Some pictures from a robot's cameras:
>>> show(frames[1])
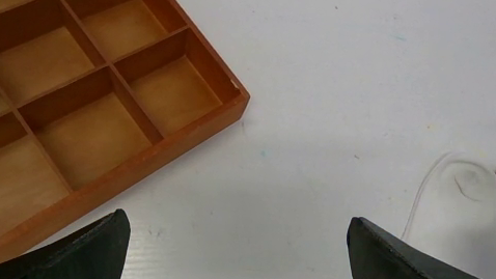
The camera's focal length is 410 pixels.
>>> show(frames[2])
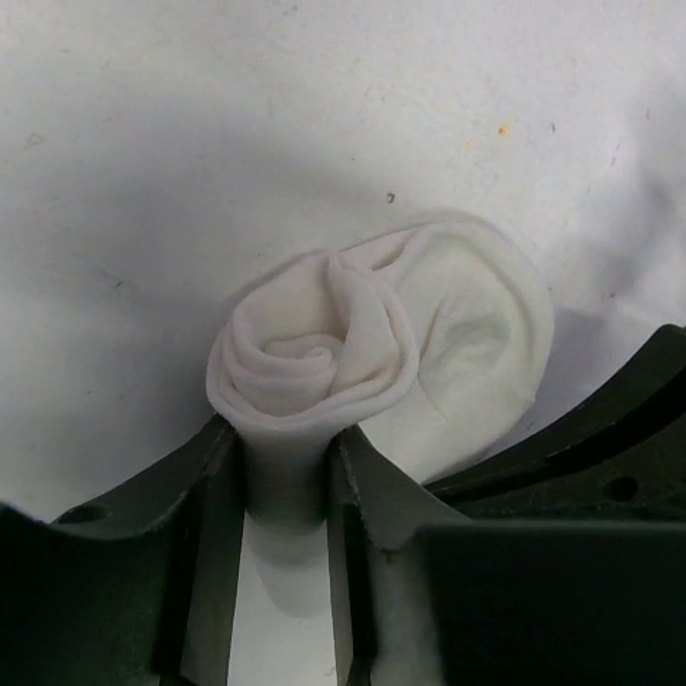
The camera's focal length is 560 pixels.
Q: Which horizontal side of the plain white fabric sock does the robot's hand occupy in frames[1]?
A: Left.
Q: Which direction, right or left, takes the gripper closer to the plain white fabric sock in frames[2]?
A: Right.
